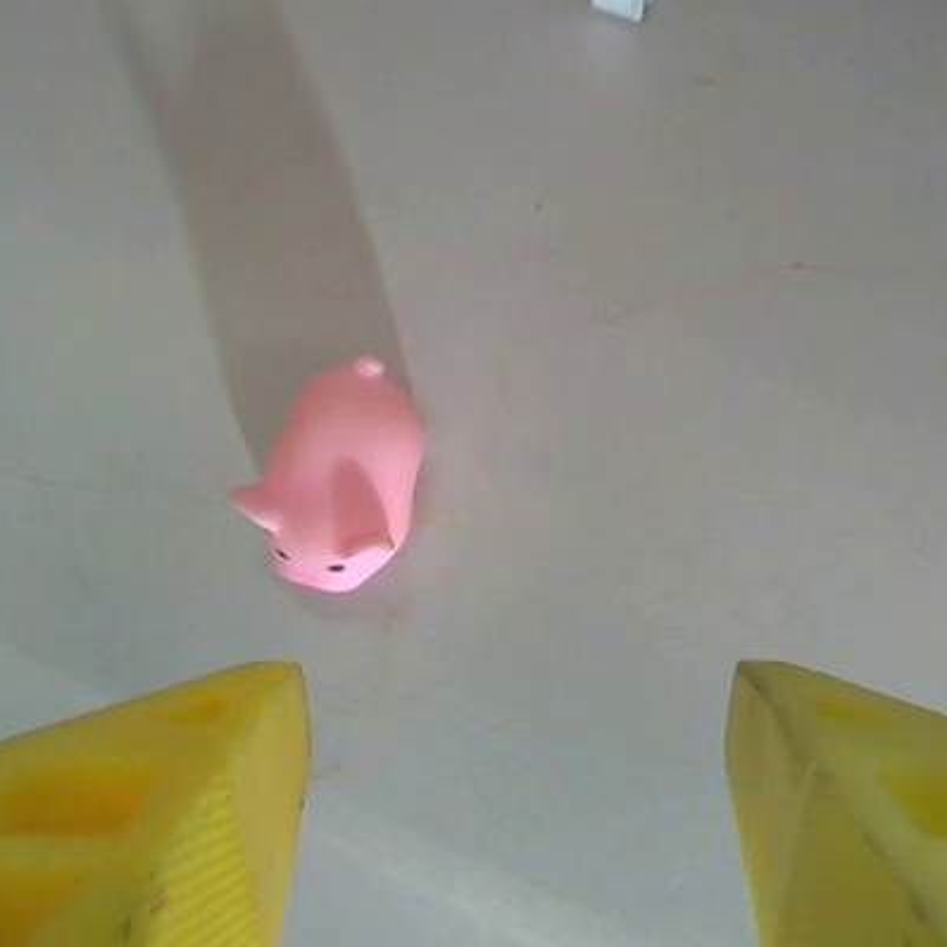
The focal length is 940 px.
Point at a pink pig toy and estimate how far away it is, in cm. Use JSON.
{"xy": [334, 493], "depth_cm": 17.9}
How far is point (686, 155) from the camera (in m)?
0.20
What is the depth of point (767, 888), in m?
0.08
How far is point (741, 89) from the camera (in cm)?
20.6
